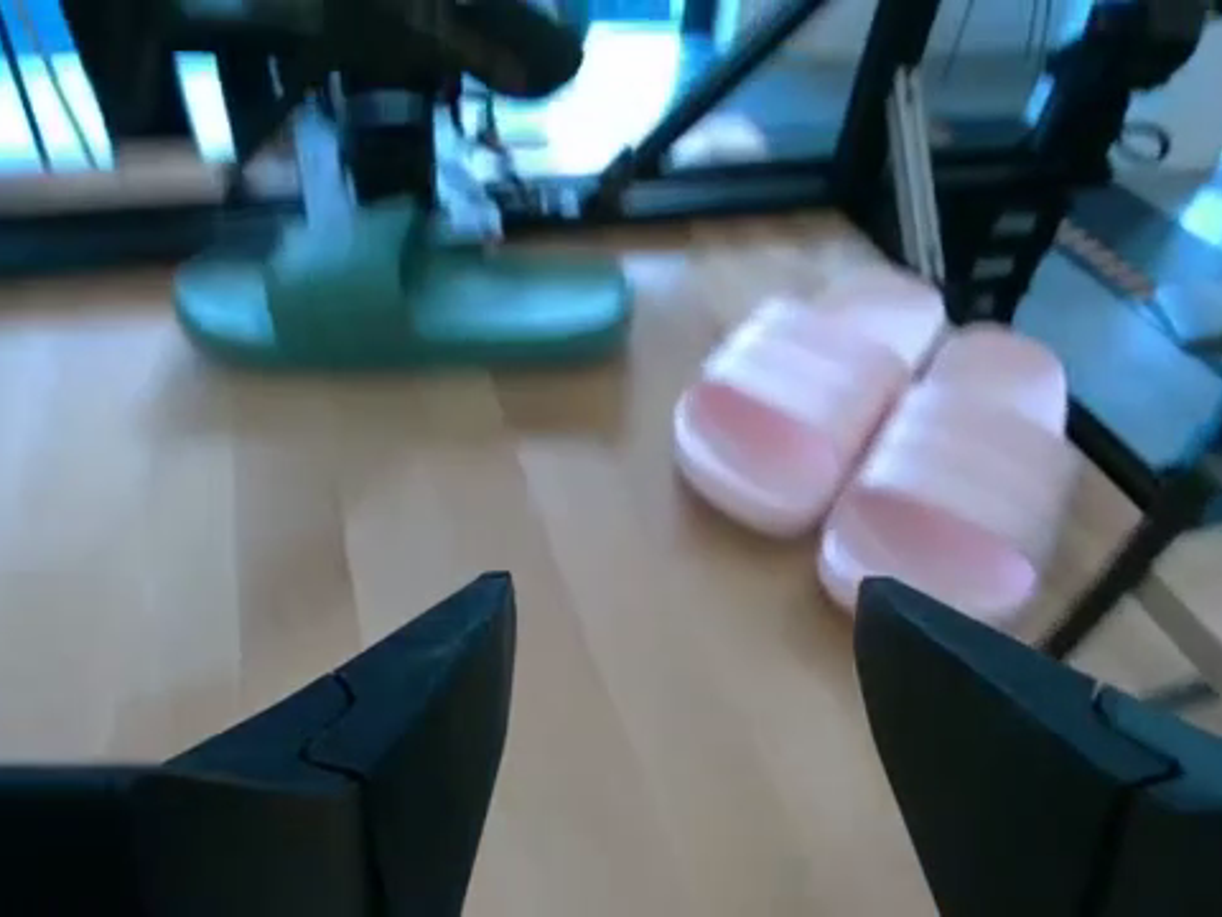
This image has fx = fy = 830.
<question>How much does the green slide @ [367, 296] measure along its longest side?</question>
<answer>0.264 metres</answer>
